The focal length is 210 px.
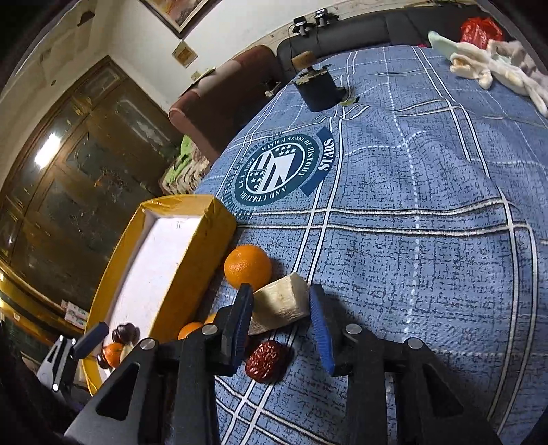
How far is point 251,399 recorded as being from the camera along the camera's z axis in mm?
109

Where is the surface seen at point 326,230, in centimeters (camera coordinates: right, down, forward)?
(3.4, -0.4, 15.1)

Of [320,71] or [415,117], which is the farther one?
[320,71]

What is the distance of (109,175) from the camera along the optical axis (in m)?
2.00

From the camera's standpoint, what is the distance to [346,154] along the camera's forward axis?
0.603ft

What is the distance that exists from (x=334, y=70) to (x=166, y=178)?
2.16m

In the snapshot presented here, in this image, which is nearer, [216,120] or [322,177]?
[322,177]

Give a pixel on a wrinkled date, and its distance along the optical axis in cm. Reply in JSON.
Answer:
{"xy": [267, 359], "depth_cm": 10.8}

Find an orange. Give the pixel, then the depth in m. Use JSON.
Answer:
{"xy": [247, 267], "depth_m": 0.140}

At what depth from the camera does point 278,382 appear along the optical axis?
0.356ft

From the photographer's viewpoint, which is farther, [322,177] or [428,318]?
[322,177]

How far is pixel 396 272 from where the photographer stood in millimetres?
107

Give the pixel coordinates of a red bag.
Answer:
(480, 29)

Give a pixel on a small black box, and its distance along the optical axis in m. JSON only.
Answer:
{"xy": [316, 89], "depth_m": 0.238}

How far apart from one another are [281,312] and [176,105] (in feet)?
4.03

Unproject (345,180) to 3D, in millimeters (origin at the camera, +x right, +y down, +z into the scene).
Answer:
(56, -47, 169)

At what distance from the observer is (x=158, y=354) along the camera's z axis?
0.200 feet

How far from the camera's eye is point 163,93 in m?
2.11

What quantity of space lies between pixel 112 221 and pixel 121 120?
139.6 centimetres

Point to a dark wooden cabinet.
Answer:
(69, 170)

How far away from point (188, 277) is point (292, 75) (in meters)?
1.48

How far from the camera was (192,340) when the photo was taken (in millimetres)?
68
